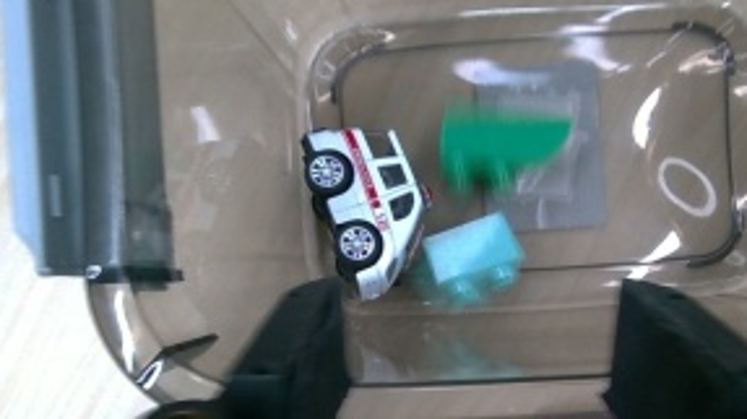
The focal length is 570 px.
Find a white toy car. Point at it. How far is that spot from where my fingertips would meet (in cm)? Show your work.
Where the fingertips would meet: at (479, 332), depth: about 11.4 cm
White toy car: at (363, 209), depth: about 20.3 cm
Forward = object depth - fingertip depth = 20.3 - 11.4 = 8.9 cm
Right of the fingertips: about -3.4 cm
Down from the fingertips: about -3.8 cm
Total distance = sqrt(forward^2 + right^2 + down^2) = sqrt(8.9^2 + (-3.4)^2 + (-3.8)^2) = 10.3 cm
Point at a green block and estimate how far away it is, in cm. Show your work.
Location: (503, 144)
Edge pixels: (441, 146), (552, 156)
Size in the image = sqrt((552 - 441)^2 + (156 - 146)^2) = 111 px
Physical size: about 4.6 cm
Distance from the camera = focal length * physical size / size in the image = 570 * 4.6 / 111 = 23.6 cm
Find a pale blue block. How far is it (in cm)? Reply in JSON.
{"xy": [472, 258], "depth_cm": 22.5}
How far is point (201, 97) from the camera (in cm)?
15.8
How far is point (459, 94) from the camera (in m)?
0.243
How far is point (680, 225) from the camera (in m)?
0.243
